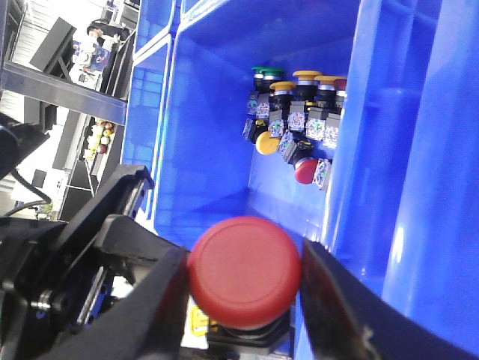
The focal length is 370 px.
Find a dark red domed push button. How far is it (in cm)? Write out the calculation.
Pixel: (243, 264)
Endpoints: (244, 217), (244, 329)
Size in the image = 329 - 217 = 112 px
Real size ≈ 3.3 cm
Depth = focal length · real size / size in the image = 370 · 3.3 / 112 = 10.9 cm
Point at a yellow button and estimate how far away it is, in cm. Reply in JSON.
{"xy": [266, 145], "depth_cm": 52.7}
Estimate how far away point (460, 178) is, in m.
0.137
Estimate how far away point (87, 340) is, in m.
0.068
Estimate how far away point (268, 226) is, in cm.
11.4
